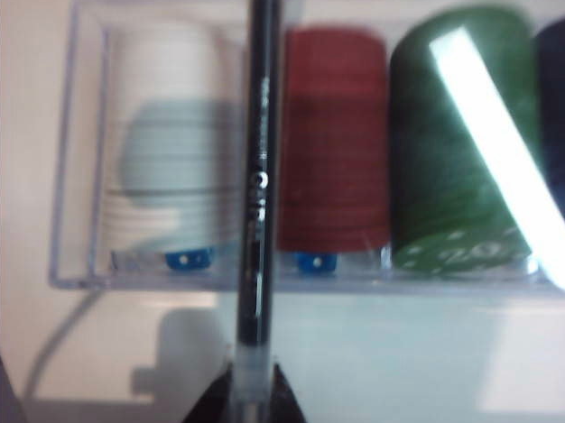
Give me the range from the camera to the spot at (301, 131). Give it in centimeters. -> Looks like 9.9 cm.
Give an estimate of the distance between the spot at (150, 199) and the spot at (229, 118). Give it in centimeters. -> Approximately 2.9 cm.
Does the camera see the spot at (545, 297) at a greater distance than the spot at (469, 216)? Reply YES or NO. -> YES
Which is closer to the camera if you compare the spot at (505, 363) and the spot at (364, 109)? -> Looks like the spot at (364, 109).
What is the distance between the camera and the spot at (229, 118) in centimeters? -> Its depth is about 10.8 cm.
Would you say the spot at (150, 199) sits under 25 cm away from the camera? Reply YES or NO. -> YES
